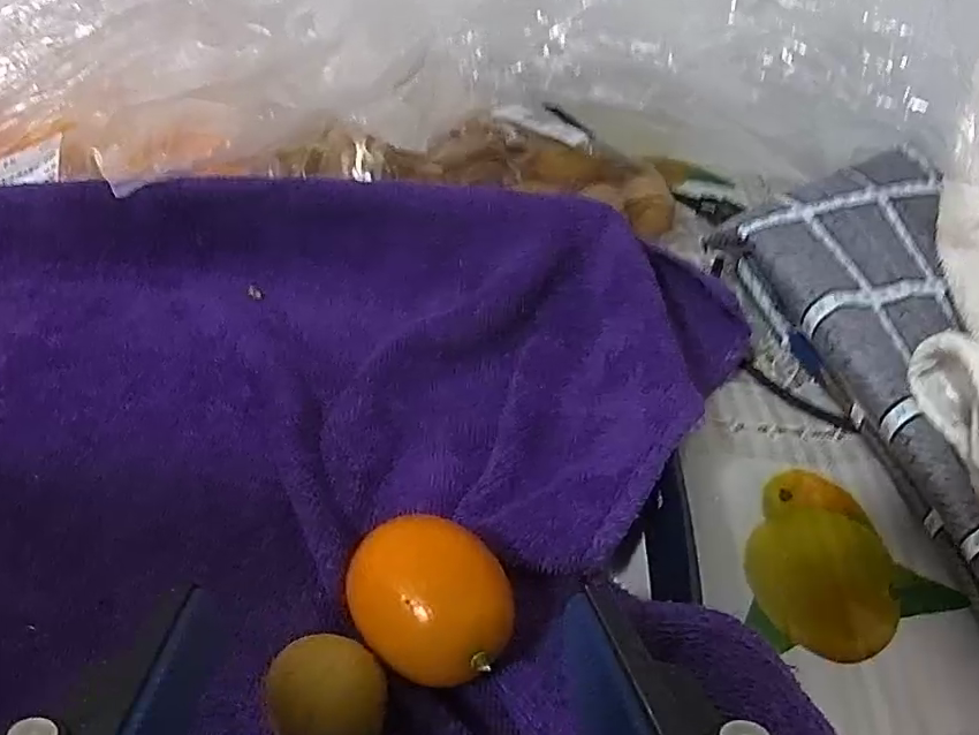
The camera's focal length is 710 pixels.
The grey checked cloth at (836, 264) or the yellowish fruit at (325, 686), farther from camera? The grey checked cloth is farther.
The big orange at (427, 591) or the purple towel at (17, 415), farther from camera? The purple towel is farther.
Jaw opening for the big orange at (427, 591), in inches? 1.4 inches, roughly.
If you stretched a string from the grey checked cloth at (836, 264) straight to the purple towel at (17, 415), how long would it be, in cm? Straight line: 26.6 centimeters.
